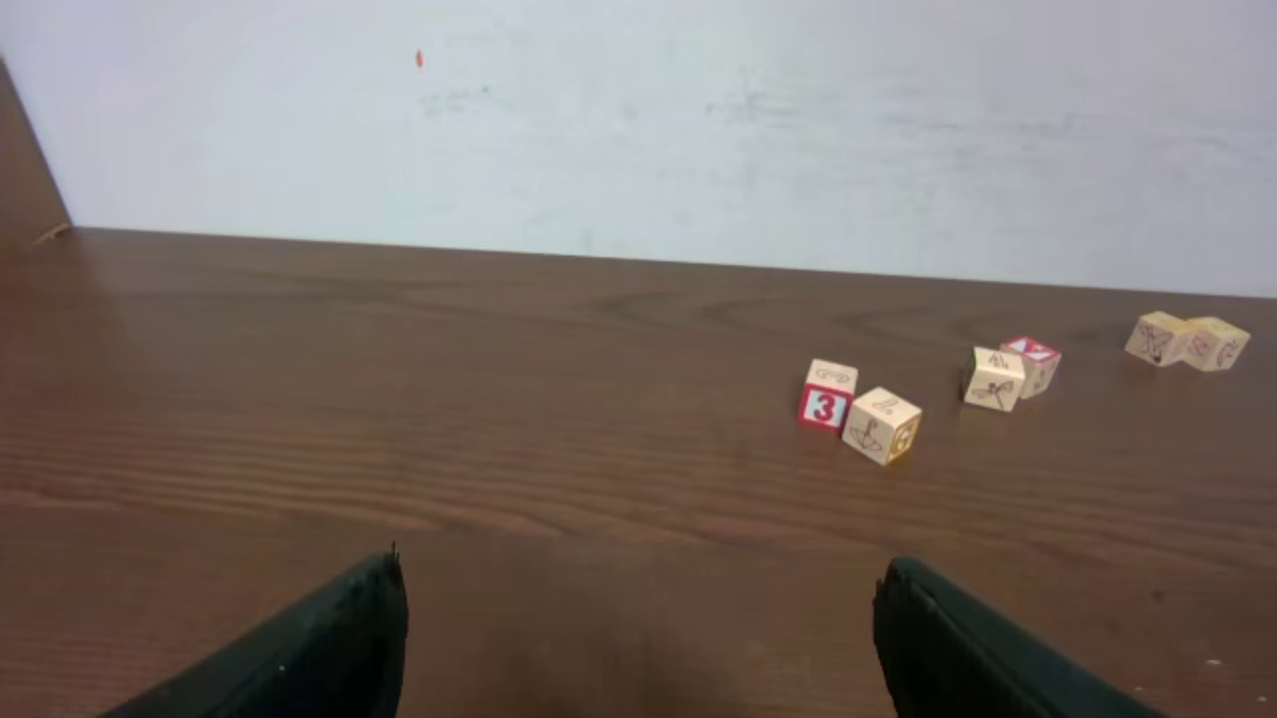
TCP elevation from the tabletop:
17 centimetres.
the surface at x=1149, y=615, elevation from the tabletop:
0 centimetres.
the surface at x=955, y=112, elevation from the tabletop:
15 centimetres.
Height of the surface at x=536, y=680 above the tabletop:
0 centimetres.
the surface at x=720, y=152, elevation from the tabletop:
10 centimetres.
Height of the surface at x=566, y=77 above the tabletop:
16 centimetres.
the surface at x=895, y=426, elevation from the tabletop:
3 centimetres.
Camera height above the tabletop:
25 centimetres.
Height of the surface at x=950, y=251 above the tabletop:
3 centimetres.
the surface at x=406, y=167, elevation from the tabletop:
8 centimetres.
